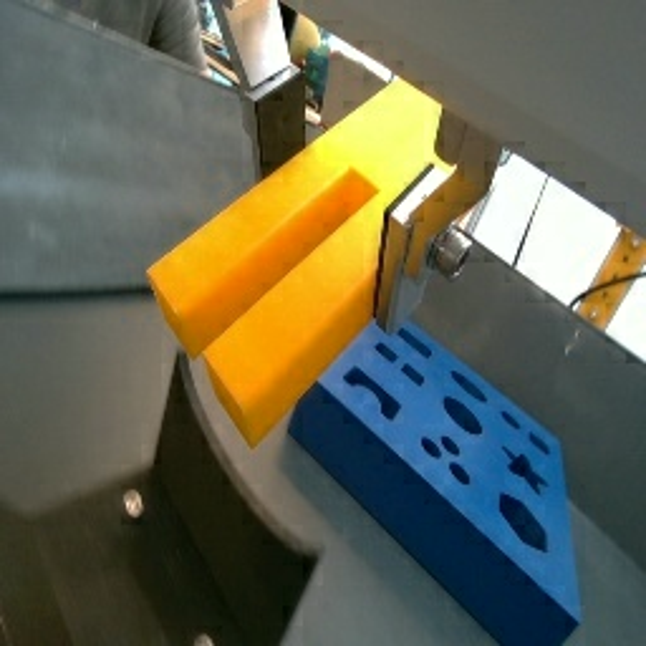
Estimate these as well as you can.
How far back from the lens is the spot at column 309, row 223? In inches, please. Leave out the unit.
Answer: 5.2
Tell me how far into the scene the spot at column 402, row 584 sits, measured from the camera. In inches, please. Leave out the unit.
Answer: 11.2
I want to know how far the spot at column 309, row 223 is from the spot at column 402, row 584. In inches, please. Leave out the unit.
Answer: 9.3
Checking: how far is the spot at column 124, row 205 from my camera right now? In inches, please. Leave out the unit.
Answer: 15.4
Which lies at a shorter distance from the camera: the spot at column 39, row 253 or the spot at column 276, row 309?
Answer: spot at column 276, row 309
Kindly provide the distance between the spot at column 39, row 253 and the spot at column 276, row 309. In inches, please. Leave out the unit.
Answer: 12.3
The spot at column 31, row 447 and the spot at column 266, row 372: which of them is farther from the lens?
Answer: spot at column 31, row 447
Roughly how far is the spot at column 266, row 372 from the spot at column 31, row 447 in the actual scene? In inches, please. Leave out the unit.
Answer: 8.5
